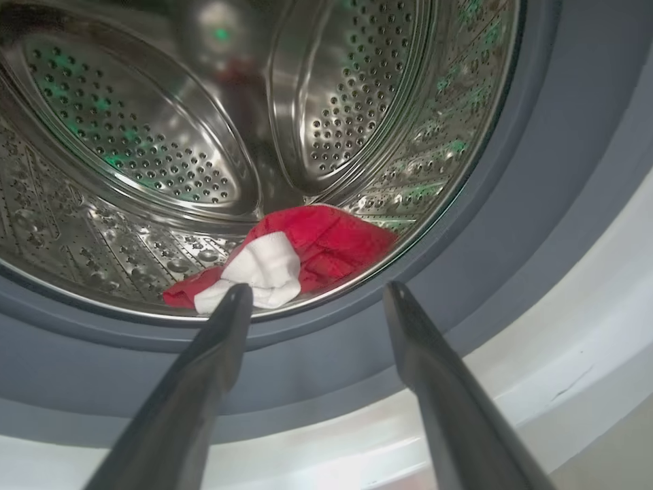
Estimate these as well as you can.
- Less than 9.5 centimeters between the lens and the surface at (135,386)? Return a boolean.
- false
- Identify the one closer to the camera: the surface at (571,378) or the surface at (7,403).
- The nearer one is the surface at (7,403).
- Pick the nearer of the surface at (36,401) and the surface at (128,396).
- The surface at (36,401) is closer to the camera.
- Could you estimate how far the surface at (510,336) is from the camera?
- Approximately 16.1 centimeters.
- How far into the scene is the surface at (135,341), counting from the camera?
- The surface at (135,341) sits about 22.3 centimeters away.
